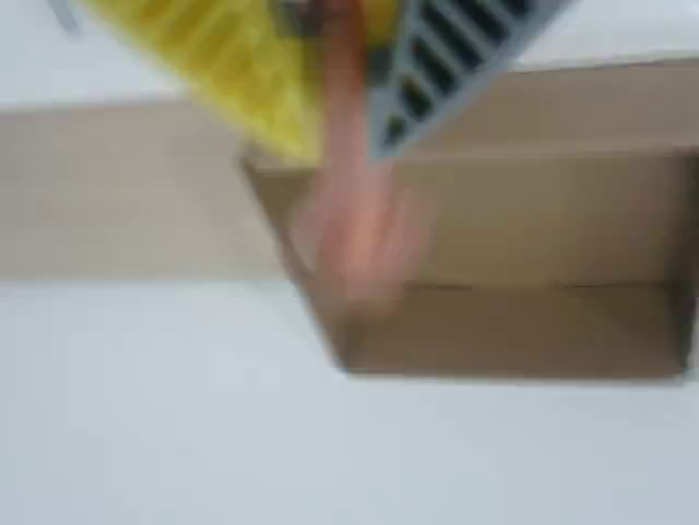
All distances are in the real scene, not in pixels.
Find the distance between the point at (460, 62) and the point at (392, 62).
0.010m
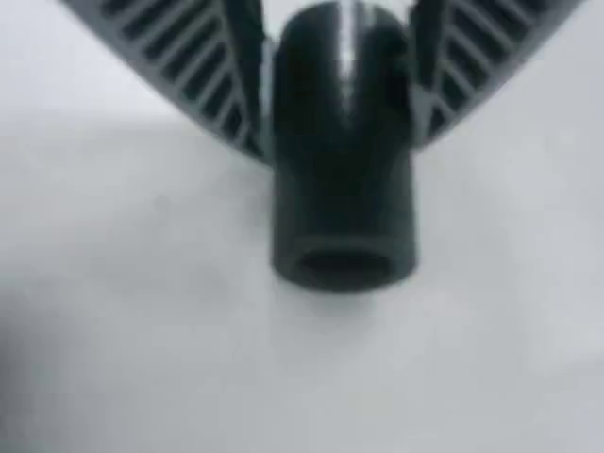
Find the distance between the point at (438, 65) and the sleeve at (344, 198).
0.038m
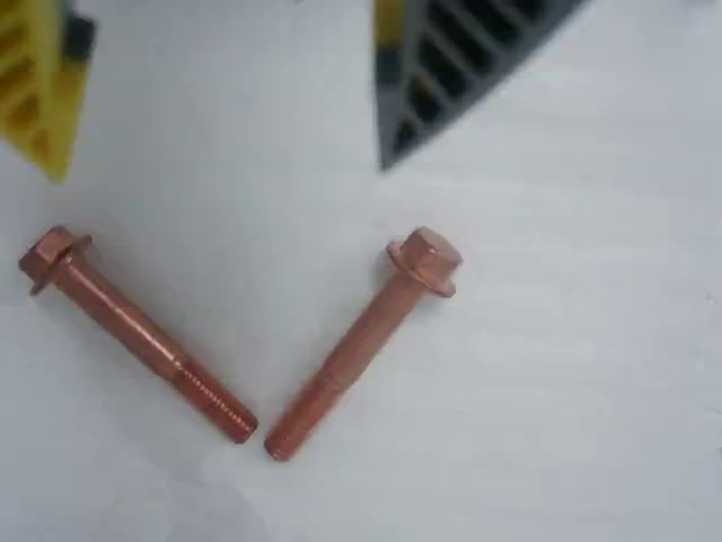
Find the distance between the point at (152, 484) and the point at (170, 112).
0.151m
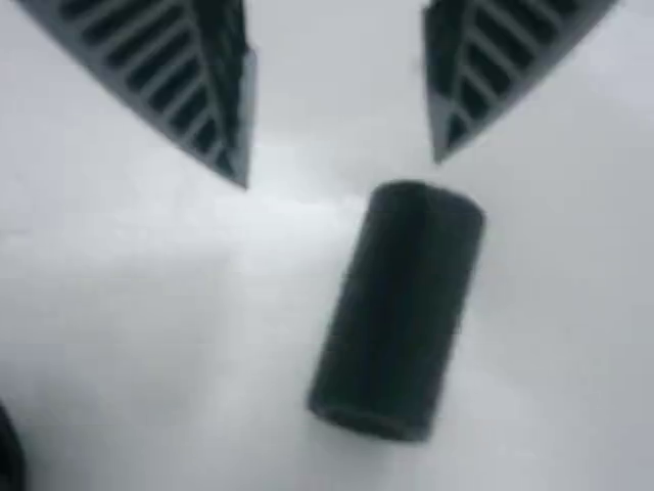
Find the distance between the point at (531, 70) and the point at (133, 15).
0.072m
